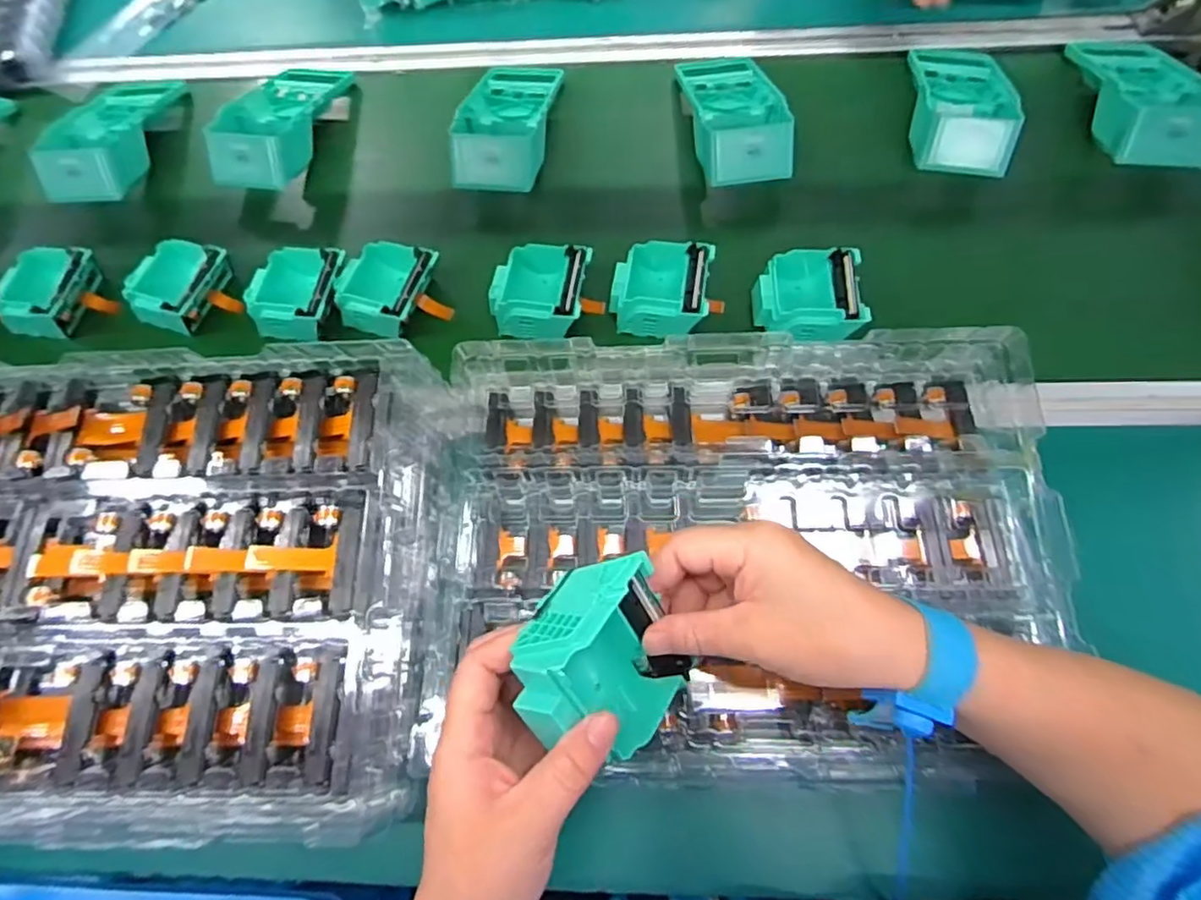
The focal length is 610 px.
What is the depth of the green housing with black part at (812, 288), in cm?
50.6
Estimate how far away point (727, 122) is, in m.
0.578
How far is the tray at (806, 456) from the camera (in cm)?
39.7
